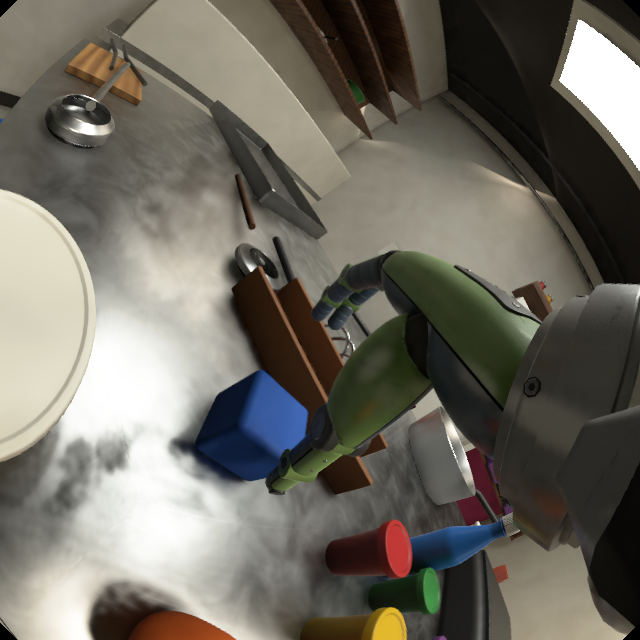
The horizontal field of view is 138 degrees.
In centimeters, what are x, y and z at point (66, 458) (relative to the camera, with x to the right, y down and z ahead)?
(-13.9, 7.6, 8.3)

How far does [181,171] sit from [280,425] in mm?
413

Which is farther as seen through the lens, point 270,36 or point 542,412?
point 270,36

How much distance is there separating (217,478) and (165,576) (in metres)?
0.09

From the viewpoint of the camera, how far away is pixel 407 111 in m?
2.37

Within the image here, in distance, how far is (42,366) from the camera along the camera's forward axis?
0.07 metres

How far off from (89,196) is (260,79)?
137.2cm

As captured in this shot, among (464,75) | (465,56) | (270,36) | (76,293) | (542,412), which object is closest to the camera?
(542,412)

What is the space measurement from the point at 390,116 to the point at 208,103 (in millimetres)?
1733

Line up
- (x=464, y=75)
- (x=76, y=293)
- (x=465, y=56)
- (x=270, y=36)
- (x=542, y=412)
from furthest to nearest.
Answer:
(x=464, y=75) → (x=465, y=56) → (x=270, y=36) → (x=76, y=293) → (x=542, y=412)

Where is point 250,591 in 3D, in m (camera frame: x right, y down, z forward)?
(-0.050, 0.196, 0.115)

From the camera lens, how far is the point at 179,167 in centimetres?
34.7

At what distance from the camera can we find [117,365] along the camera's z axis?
145 millimetres

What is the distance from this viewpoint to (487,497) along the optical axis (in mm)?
2012

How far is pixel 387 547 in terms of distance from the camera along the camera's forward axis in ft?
0.53

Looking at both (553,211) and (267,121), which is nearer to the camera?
(267,121)

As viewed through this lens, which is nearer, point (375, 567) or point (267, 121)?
point (375, 567)

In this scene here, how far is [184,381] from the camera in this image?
19.1cm

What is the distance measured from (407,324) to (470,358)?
0.03 metres

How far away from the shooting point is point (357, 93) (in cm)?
165.3

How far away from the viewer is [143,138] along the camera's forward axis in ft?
0.94

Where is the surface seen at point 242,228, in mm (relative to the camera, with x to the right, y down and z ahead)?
(-137, -162, 438)

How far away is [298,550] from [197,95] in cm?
159.8
